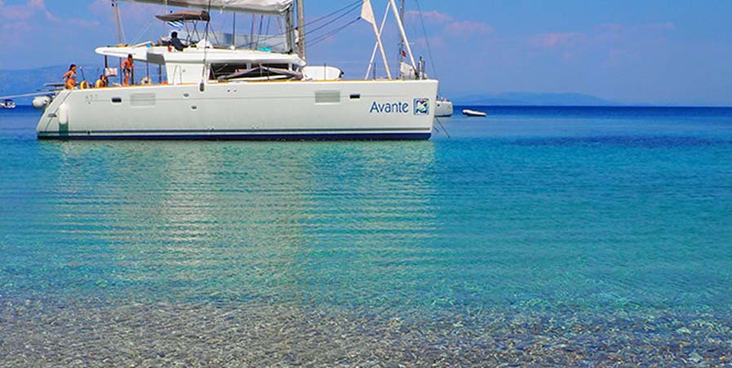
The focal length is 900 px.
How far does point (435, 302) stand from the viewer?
23.6 feet

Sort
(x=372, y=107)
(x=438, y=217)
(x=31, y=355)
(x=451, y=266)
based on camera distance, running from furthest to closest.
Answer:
(x=372, y=107) → (x=438, y=217) → (x=451, y=266) → (x=31, y=355)

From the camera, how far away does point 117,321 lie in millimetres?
6383

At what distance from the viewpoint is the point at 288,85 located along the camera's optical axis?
29.7m

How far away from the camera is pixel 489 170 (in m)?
22.2

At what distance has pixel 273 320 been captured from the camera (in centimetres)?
655

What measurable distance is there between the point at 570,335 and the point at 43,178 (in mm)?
15376

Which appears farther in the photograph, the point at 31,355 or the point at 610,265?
the point at 610,265

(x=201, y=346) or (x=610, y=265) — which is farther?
(x=610, y=265)

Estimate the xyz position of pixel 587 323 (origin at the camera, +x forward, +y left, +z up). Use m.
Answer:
(6.60, -1.59, -1.00)

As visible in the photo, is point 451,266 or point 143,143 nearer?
point 451,266

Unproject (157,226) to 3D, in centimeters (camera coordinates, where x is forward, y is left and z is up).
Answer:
(1171, 273, -56)

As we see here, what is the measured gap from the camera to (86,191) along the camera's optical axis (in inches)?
642

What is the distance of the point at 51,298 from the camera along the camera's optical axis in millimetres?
7158

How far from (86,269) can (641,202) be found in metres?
10.0

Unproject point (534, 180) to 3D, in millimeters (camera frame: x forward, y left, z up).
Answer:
(19502, -3579, 70)

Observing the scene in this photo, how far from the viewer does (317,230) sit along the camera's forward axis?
37.7 feet

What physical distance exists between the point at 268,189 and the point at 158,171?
4919 mm

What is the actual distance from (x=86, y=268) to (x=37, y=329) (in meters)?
2.49

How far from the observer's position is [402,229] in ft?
38.2

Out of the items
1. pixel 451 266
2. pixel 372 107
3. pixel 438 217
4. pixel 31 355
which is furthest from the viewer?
pixel 372 107

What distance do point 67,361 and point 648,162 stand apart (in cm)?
2372

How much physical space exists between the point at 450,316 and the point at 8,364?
10.2 feet
